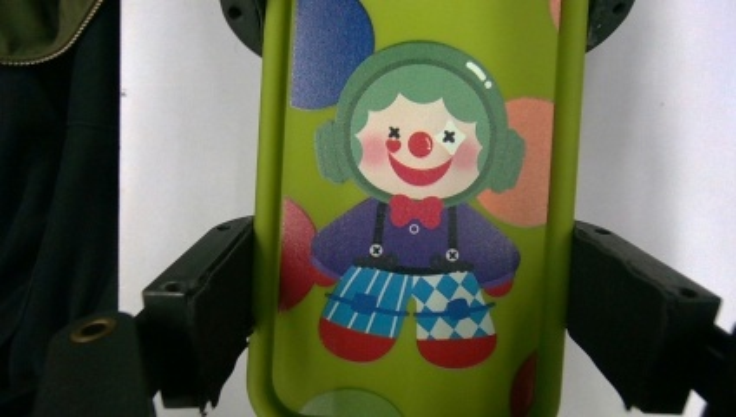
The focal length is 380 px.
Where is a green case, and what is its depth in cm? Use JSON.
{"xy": [417, 145], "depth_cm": 7.6}
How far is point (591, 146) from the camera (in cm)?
17.4
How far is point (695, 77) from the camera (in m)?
0.17
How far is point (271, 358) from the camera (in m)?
0.08
